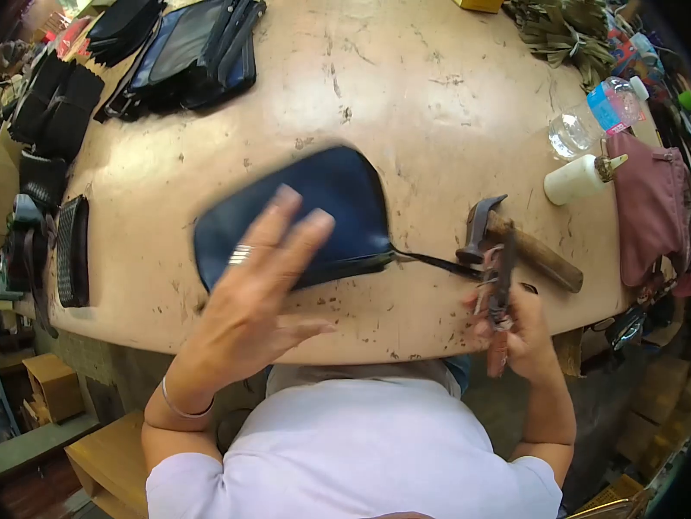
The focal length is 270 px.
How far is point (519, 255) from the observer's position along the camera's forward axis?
26.4 cm

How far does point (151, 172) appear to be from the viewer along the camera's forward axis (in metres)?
0.293

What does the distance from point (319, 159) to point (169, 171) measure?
0.768ft

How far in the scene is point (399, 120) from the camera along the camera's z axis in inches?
11.34

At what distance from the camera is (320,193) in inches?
8.70

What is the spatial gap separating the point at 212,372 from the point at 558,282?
15.48 inches

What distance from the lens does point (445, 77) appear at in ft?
0.941

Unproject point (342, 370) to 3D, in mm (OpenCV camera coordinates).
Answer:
(-3, 140, 316)

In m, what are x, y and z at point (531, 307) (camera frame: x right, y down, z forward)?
(0.154, 0.038, 0.176)

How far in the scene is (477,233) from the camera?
0.852 ft

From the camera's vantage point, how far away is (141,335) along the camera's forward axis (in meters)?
0.283

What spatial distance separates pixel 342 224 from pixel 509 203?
222 mm

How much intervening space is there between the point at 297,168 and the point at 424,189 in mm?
146

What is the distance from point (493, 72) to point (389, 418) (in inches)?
18.57

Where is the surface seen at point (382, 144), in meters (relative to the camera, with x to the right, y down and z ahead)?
(0.044, -0.134, 0.288)

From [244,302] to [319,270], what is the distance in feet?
0.288

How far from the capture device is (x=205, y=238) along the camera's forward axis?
0.271m

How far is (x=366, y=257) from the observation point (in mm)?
214
